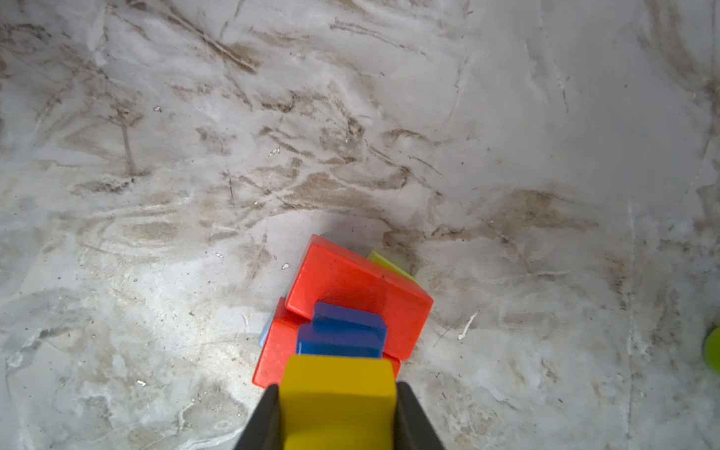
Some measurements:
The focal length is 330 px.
delta depth pixel column 505, row 270 vs pixel column 342, row 388? Answer in a sentence.
That's about 11.5 centimeters.
delta depth pixel column 622, row 296 vs pixel column 195, row 146? Answer in a sentence.
That's about 4.3 centimeters.
Say how far pixel column 544, row 313 is from pixel column 195, row 146. Tell me briefly.
Around 21.9 centimeters, point to point.
